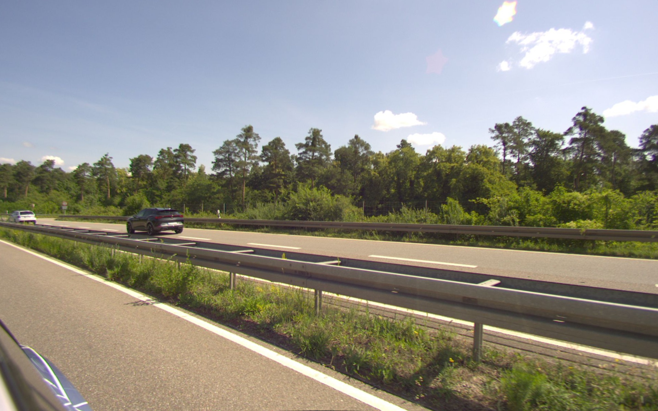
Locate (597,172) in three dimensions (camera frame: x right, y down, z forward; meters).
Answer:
(48.13, -5.53, 60.22)

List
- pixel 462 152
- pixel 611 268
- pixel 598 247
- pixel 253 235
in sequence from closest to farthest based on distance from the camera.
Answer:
pixel 611 268
pixel 598 247
pixel 253 235
pixel 462 152

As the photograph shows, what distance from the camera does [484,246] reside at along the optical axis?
37.9 feet

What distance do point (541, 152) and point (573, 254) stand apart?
75008 millimetres

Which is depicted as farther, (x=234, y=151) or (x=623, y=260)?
(x=234, y=151)

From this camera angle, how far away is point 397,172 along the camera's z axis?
5921 centimetres

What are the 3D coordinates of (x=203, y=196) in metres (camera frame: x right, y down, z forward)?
(-25.54, -1.72, 72.42)

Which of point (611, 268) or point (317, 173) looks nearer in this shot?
point (611, 268)

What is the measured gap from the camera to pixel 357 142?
6520 centimetres

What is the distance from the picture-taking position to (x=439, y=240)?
12.9 metres

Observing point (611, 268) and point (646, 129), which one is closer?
point (611, 268)

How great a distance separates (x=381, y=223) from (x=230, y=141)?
6928cm

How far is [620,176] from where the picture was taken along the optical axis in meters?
79.9

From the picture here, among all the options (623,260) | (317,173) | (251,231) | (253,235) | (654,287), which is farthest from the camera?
(317,173)

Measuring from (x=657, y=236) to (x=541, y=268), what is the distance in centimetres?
443

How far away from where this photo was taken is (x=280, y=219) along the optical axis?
20.1 m

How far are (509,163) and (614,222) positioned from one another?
63.4 metres

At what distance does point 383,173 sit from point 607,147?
1580 inches

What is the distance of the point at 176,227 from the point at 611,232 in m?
17.3

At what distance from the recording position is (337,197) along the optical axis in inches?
781

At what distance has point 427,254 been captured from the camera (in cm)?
988

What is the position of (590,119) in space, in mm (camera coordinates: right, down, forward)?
(49686, -15350, 63683)

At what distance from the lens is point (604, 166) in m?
60.0
